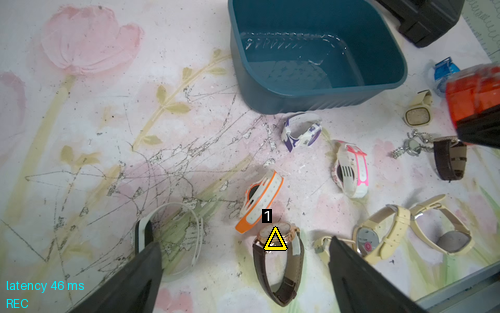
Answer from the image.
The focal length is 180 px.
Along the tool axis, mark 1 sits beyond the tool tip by 0.055 m.
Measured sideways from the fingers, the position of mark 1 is 0.029 m right.
